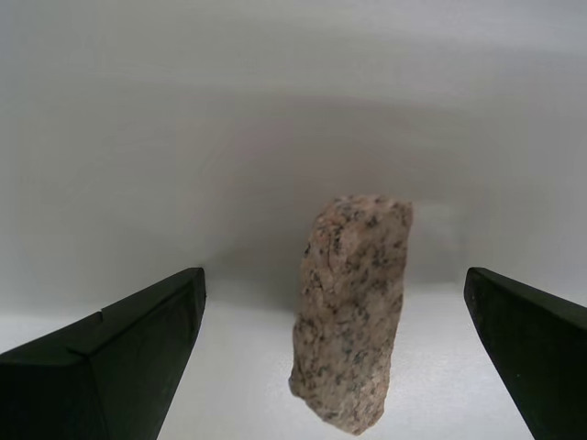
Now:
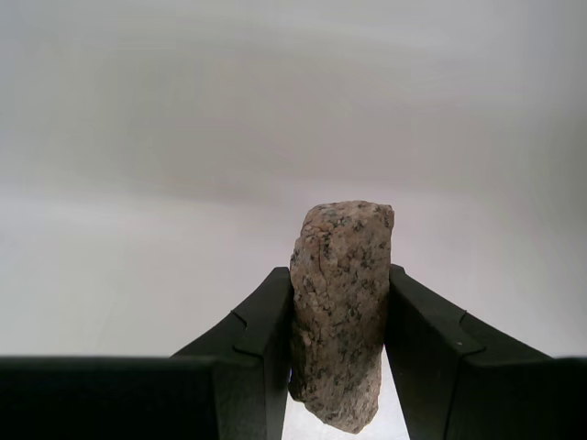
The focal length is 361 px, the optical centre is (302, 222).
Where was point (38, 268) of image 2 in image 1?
out of view
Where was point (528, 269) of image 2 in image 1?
out of view
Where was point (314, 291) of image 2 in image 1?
moved
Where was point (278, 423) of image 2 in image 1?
on the gripper
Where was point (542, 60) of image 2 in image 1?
out of view
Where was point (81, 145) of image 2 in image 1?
out of view
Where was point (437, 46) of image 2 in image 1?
out of view
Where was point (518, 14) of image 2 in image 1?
out of view
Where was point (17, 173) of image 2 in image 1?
out of view
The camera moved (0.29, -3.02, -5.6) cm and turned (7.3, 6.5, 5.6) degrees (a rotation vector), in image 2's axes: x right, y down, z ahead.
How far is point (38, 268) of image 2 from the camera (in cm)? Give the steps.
Match in image 1: out of view, so can't triangulate
Depth ~ 15.9 cm
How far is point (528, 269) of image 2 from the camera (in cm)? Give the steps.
Match in image 1: out of view, so can't triangulate
Depth ~ 19.5 cm
